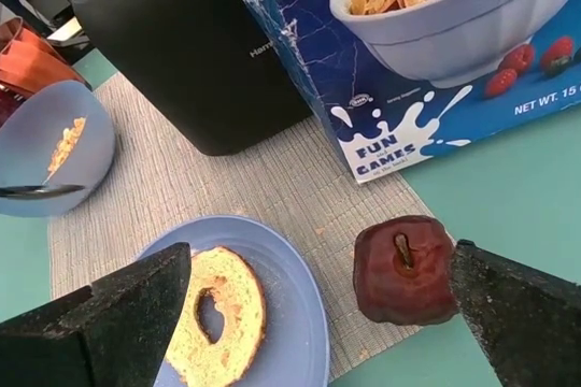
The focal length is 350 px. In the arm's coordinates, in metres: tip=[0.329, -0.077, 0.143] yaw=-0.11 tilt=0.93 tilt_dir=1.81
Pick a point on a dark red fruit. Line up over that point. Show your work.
Dark red fruit: pixel (404, 272)
Going straight down, the gripper lands at: (371, 302)
Error right in the picture ≈ 0.019 m
Error up in the picture ≈ 0.013 m
Picture right, in the arm's axes = (cos(yaw), sin(yaw)) = (cos(-0.11), sin(-0.11)) = (0.994, -0.110)
Picture up, in the arm's axes = (-sin(yaw), cos(yaw)) = (0.110, 0.994)
Move = error right · picture right + error up · picture up = 0.019 · (0.994, -0.110) + 0.013 · (0.110, 0.994) = (0.020, 0.011) m
Target = tip + move = (0.329, -0.077) + (0.020, 0.011) = (0.349, -0.066) m
Length of the move = √(0.020² + 0.011²) = 0.023 m
Lined up before moving (within 0.02 m)? 0.023 ≥ 0.02, so no
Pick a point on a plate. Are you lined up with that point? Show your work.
Plate: pixel (298, 321)
Going straight down, the gripper lands at: (371, 302)
Error right in the picture ≈ -0.059 m
Error up in the picture ≈ 0.000 m
Picture right, in the arm's axes = (cos(yaw), sin(yaw)) = (cos(-0.11), sin(-0.11)) = (0.994, -0.110)
Picture up, in the arm's axes = (-sin(yaw), cos(yaw)) = (0.110, 0.994)
Move = error right · picture right + error up · picture up = -0.059 · (0.994, -0.110) + 0.000 · (0.110, 0.994) = (-0.059, 0.006) m
Target = tip + move = (0.329, -0.077) + (-0.059, 0.006) = (0.270, -0.071) m
Length of the move = √((-0.059)² + 0.006²) = 0.059 m
Lined up (within 0.02 m)? 0.059 ≥ 0.02, so no
